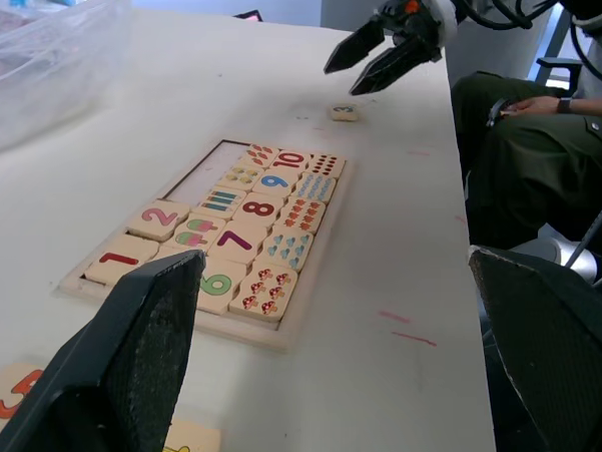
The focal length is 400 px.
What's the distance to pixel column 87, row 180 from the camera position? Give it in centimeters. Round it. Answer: 29
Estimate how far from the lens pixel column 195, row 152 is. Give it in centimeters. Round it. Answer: 34
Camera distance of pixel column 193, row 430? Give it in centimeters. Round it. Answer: 15
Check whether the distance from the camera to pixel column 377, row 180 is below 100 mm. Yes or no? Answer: no
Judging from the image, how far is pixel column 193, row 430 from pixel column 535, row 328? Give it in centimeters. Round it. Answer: 13
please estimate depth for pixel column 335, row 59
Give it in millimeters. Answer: 443
